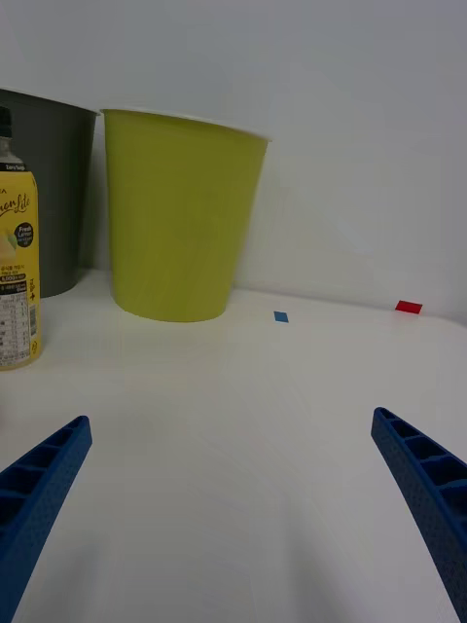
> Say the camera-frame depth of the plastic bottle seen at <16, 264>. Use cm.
29.6 centimeters
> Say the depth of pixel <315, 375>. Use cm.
40.6 centimeters
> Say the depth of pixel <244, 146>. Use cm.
40.9 centimeters
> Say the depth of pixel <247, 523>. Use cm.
22.4 centimeters
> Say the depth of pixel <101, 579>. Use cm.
18.2 centimeters
